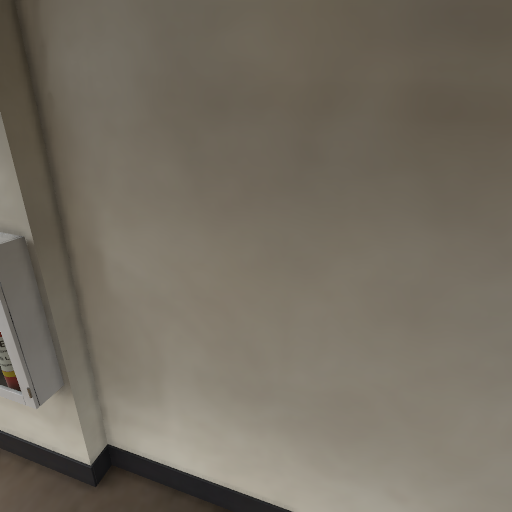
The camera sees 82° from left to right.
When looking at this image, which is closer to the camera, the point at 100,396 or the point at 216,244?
the point at 216,244

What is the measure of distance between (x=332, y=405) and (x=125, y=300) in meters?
0.888

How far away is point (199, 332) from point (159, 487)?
3.612ft

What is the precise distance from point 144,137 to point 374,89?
2.135 ft

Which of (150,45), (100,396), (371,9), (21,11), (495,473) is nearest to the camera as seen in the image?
(371,9)

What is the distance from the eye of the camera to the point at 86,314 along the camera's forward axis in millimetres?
1277

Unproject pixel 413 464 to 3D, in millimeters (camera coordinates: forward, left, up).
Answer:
(1086, -578, -765)

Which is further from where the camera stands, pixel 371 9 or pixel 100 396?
pixel 100 396

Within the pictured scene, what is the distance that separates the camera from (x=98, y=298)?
4.000 feet

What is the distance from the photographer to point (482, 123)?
66.4cm

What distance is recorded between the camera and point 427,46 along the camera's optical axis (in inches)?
25.24

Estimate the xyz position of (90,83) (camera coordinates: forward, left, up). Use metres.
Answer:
(0.883, 0.493, 0.514)

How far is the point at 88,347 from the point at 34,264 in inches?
19.09

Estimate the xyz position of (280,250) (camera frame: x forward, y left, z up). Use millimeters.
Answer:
(915, -76, 17)

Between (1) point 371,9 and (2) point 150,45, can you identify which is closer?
(1) point 371,9

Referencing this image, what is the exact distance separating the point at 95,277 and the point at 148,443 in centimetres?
94.2

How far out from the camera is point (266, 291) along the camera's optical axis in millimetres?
984

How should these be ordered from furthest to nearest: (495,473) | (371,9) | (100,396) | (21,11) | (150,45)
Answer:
(100,396)
(495,473)
(21,11)
(150,45)
(371,9)

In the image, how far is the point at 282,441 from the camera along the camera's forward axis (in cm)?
123.4

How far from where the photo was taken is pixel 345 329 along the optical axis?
3.134 ft

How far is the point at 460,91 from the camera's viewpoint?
654 mm

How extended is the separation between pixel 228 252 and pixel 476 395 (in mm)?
891

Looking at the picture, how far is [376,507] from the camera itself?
48.28 inches
